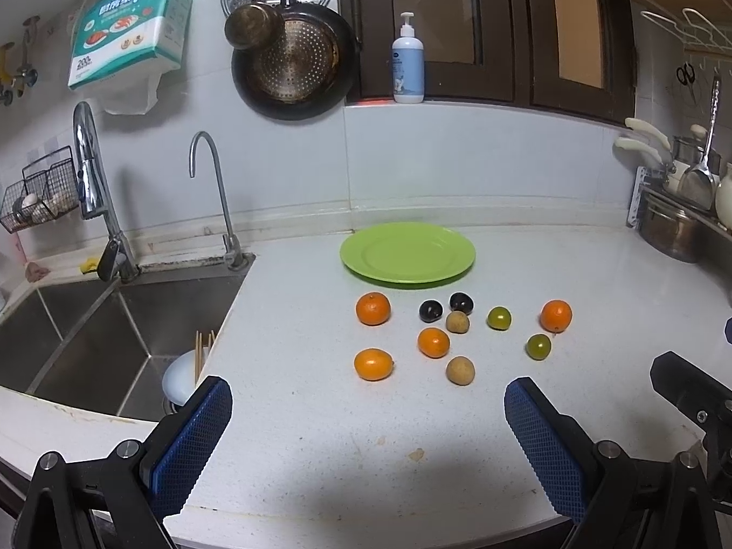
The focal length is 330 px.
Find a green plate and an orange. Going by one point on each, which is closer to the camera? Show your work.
Green plate: at (400, 253), depth ≈ 54.5 cm
Orange: at (373, 307), depth ≈ 38.2 cm
Depths: 38.2 < 54.5
Closer to the camera: orange
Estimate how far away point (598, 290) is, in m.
0.430
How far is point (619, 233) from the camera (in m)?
0.621
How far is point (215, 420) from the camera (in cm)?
8.9
